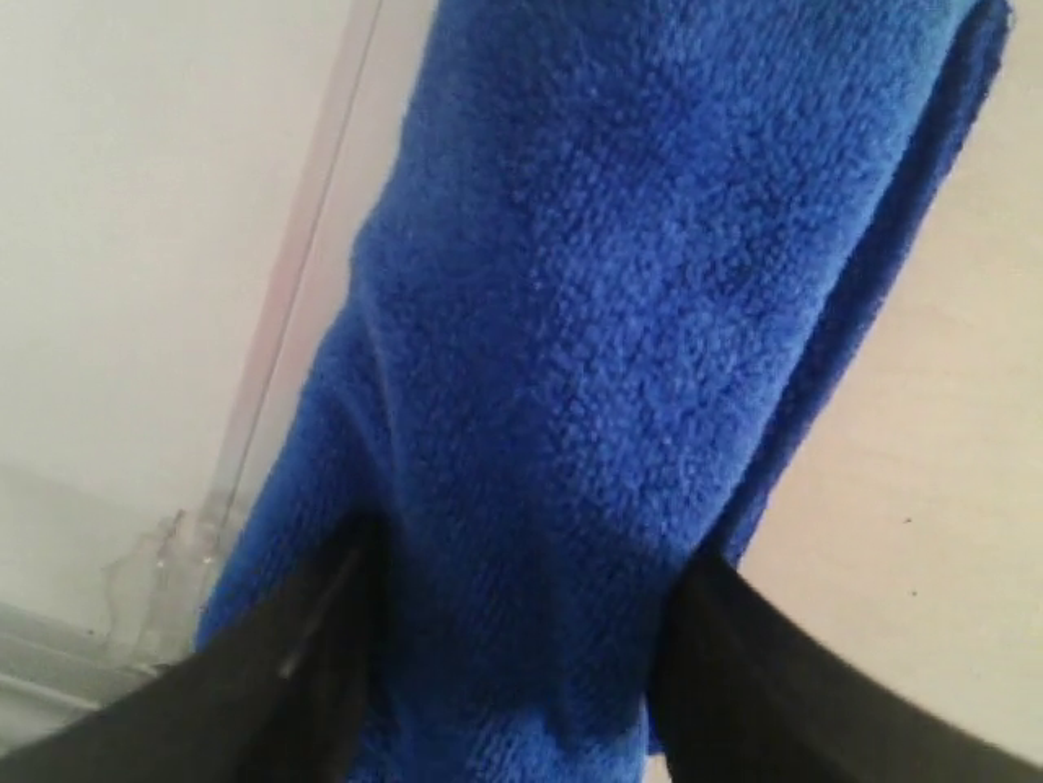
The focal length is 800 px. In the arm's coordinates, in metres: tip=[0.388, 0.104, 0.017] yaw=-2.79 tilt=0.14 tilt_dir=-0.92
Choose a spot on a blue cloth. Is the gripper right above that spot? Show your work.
Blue cloth: pixel (631, 245)
Going straight down, the gripper lands at: (515, 571)
Error right in the image ~ 0.013 m
Error up in the image ~ 0.050 m
Image right, in the arm's axes = (cos(yaw), sin(yaw)) = (cos(-2.79), sin(-2.79)) = (-0.939, -0.344)
Image up, in the arm's axes = (-sin(yaw), cos(yaw)) = (0.344, -0.939)
Move = error right * image right + error up * image up = 0.013 * (-0.939, -0.344) + 0.050 * (0.344, -0.939) = (0.005, -0.051) m
New position = tip + move = (0.388, 0.104) + (0.005, -0.051) = (0.393, 0.053) m
Distance to move = sqrt(0.005**2 + (-0.051)**2) = 0.051 m
Lined up (within 0.02 m)? 0.051 >= 0.02, so no
